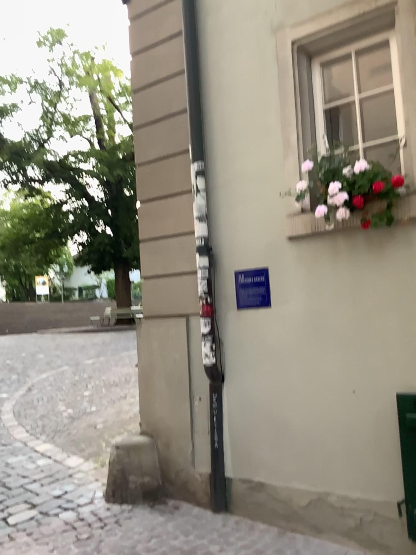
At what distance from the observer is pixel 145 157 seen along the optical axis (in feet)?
13.9

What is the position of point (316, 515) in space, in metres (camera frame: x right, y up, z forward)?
(0.69, -1.52, 3.28)

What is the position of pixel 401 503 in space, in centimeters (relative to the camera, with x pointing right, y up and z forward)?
(112, -131, 297)

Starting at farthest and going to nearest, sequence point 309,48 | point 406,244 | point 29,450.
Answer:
1. point 29,450
2. point 309,48
3. point 406,244

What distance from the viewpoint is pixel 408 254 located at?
10.0 feet

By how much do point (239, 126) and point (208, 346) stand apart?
5.26 feet

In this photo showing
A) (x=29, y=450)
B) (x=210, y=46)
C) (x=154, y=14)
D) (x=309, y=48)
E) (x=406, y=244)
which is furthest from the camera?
(x=29, y=450)

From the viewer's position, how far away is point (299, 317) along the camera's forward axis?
3.43 meters

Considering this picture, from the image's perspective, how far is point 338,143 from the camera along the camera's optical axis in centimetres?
356

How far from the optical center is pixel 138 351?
164 inches

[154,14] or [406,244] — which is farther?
[154,14]

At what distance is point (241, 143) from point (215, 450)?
2.23 meters

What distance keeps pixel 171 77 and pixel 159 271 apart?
5.01 ft

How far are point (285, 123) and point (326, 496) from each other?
2.46 meters

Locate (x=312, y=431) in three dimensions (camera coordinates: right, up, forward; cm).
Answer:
(67, -100, 334)

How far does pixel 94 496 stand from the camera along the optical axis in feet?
12.8

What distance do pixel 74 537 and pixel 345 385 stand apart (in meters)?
1.99

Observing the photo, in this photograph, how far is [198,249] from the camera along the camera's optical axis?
3.82 m

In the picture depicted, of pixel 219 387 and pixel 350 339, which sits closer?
pixel 350 339

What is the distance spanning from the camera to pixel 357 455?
125 inches

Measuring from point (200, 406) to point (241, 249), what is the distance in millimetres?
1206

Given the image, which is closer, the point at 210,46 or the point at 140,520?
the point at 140,520

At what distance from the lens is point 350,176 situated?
306 cm
